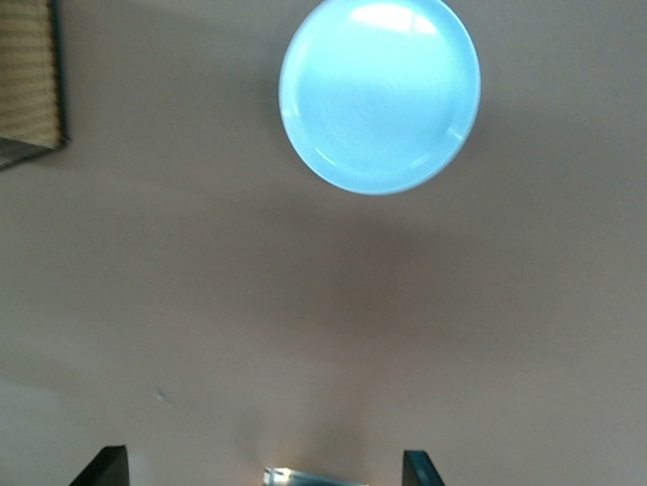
Straight-line range from the fingertips to the plate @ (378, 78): 395 mm.
